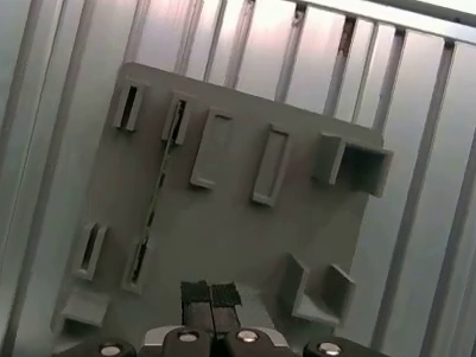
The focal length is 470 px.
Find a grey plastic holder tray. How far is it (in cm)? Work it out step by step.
Pixel: (270, 180)
Edge pixels: (86, 201), (347, 273)
Size in pixels = sqrt((347 - 86)^2 + (273 - 201)^2) = 271 px
Actual size: about 19.7 cm
Distance from the camera = focal length * actual size / size in pixels = 470 * 19.7 / 271 = 34.2 cm
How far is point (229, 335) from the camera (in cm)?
11.5
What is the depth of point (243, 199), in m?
0.353
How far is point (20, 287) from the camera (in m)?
0.359
